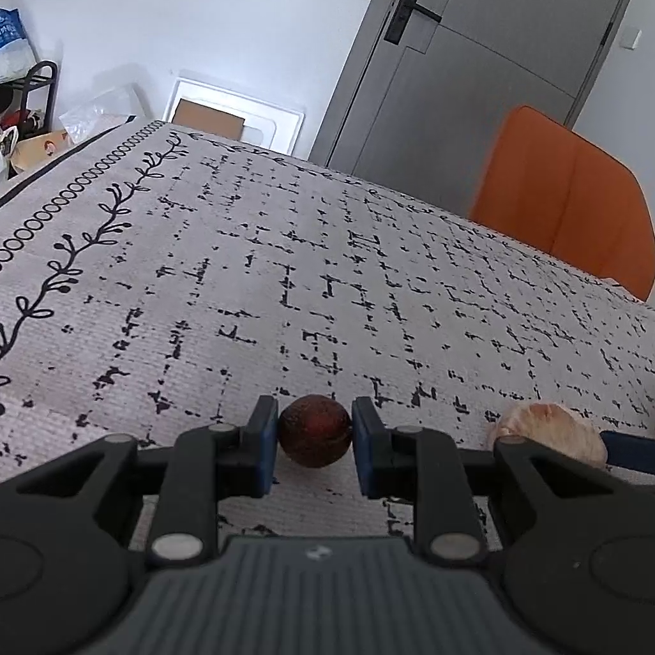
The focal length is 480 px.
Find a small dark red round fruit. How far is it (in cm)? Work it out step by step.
Pixel: (316, 431)
Edge pixels: (315, 394), (315, 468)
Size in pixels = 468 - 394 = 74 px
Actual size ≈ 2.2 cm
Distance = focal length · actual size / size in pixels = 480 · 2.2 / 74 = 14.3 cm
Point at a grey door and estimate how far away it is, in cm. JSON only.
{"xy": [501, 16], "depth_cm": 134.5}
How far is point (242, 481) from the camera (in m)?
0.10
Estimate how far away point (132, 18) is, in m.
1.33
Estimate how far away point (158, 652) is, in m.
0.04
